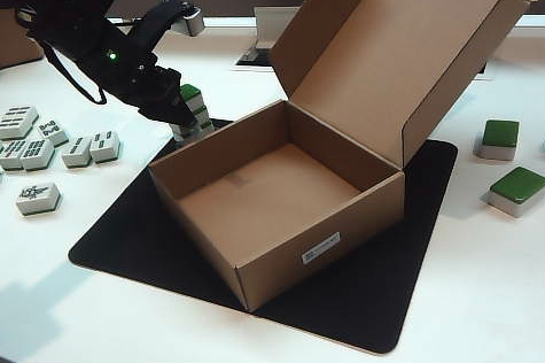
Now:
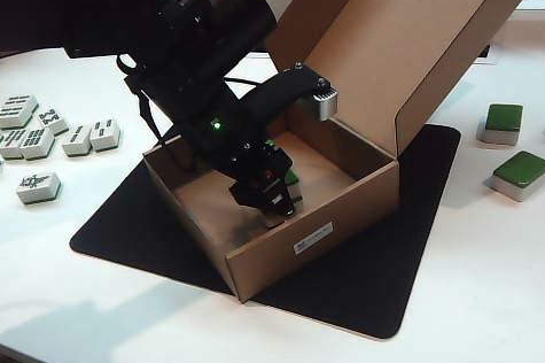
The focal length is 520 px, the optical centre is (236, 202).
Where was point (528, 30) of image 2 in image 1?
[526, 46]
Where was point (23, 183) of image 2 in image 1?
[22, 194]
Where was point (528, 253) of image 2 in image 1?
[526, 268]
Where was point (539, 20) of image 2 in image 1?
[536, 36]
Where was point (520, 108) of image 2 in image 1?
[516, 124]
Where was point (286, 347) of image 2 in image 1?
[286, 360]
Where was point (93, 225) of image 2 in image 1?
[94, 234]
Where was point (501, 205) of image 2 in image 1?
[499, 220]
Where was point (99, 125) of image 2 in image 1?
[99, 137]
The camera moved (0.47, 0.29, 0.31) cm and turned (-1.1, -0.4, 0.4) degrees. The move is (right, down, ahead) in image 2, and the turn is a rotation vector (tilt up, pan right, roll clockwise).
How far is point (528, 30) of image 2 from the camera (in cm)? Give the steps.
Match in image 1: (526, 46)
Lens distortion: small
With the camera's turn undone = (526, 46) rotated by (1.1, 0.4, -0.4) degrees = (531, 32)
Shift in x = 531 − 528 = 3 px, too small to triangulate
Depth ≈ 70.3 cm
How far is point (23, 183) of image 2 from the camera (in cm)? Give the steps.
Match in image 1: (22, 194)
Lens distortion: small
With the camera's turn undone = (22, 194) rotated by (1.1, 0.4, -0.4) degrees = (26, 186)
Shift in x = 26 − 23 = 3 px, too small to triangulate
Depth ≈ 65.9 cm
